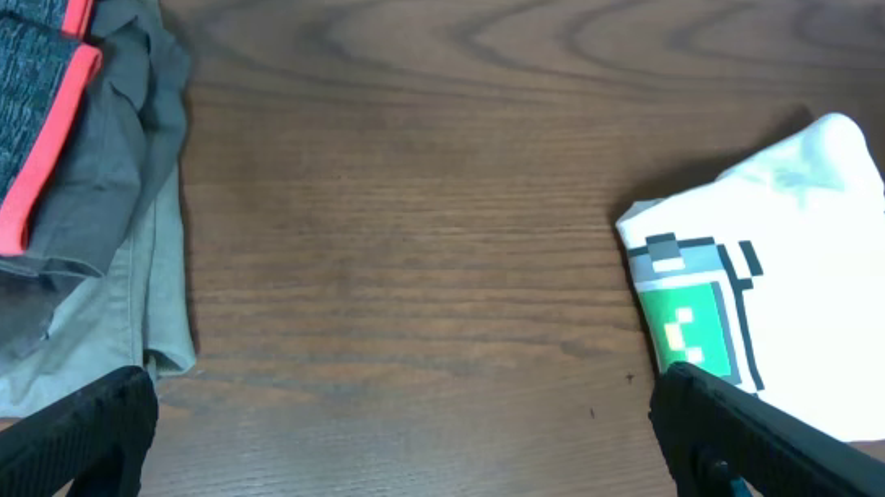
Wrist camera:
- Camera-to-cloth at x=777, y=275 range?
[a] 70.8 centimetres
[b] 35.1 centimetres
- b
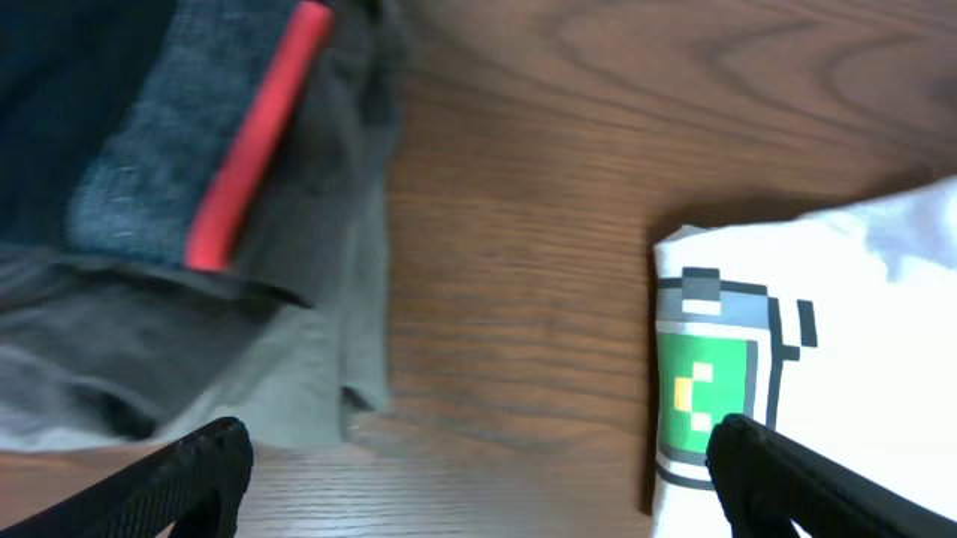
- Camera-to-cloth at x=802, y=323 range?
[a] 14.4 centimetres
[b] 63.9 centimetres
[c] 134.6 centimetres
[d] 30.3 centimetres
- d
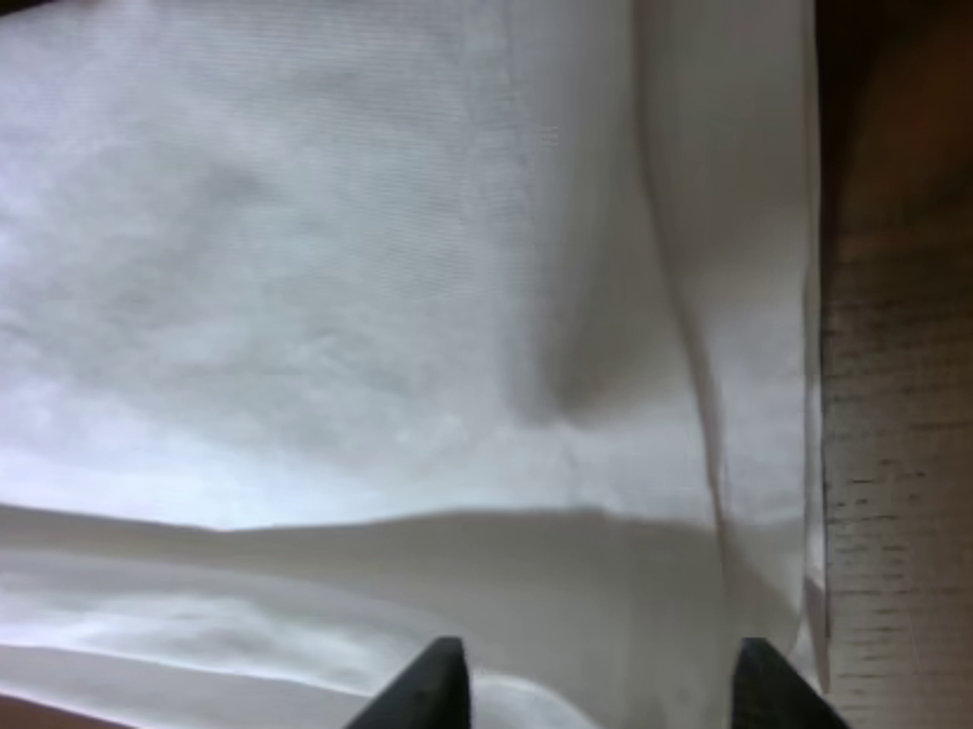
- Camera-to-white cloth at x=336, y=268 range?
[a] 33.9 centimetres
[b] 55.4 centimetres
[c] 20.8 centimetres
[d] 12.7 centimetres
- d
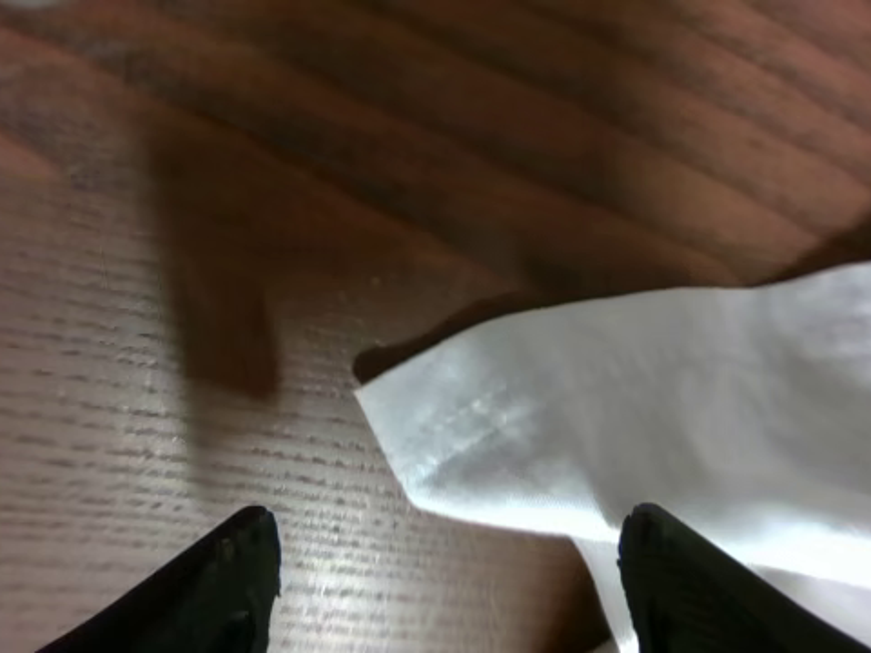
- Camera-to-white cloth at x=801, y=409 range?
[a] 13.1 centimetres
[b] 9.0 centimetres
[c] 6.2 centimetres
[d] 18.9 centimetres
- a
